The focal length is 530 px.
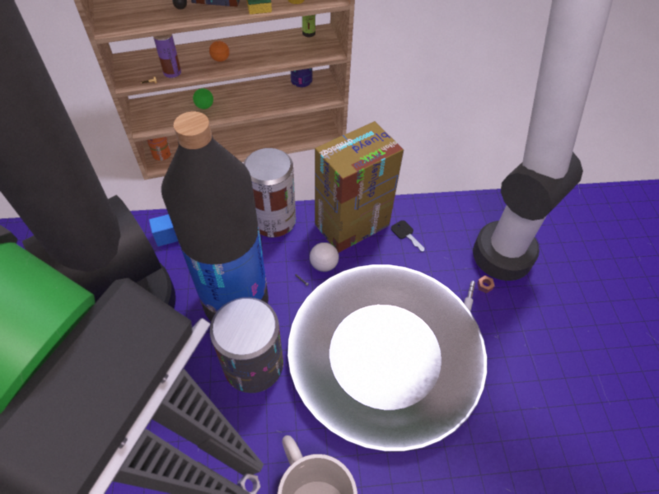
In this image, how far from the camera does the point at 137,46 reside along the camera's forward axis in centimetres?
225.0

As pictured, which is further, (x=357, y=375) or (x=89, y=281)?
(x=357, y=375)

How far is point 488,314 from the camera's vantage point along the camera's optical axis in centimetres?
70.4

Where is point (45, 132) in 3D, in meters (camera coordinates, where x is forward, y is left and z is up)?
(0.393, 0.211, 0.086)

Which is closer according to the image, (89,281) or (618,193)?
(89,281)

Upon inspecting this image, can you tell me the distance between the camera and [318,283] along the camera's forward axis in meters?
0.726

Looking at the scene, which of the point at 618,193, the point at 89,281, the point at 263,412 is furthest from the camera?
the point at 618,193

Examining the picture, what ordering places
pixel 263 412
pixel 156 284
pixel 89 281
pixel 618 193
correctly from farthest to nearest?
pixel 618 193, pixel 156 284, pixel 263 412, pixel 89 281

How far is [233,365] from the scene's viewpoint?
0.565m

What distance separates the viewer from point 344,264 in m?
0.745

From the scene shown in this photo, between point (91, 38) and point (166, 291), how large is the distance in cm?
101.0

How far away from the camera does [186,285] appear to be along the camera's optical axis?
72.0 centimetres

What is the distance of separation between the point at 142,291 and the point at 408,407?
1.447ft

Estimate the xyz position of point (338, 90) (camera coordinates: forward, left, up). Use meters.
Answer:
(1.821, -0.033, 0.542)

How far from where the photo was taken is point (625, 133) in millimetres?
2008

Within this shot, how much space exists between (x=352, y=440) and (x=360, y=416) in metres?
0.036

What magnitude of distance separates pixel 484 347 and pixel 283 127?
58.22 inches

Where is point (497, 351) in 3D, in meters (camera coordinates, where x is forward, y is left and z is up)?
(0.674, -0.216, -0.134)

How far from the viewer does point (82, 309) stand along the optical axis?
0.759ft

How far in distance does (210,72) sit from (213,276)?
3.864 feet

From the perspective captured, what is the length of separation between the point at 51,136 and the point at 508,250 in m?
0.552

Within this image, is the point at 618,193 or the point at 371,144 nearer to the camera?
the point at 371,144

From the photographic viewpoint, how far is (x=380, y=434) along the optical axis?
596 mm
